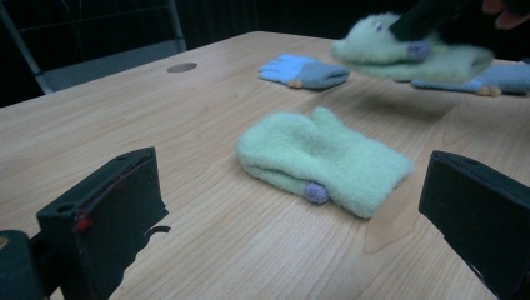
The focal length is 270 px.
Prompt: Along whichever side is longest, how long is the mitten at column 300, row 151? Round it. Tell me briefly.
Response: The longest side of the mitten at column 300, row 151 is approximately 10 centimetres.

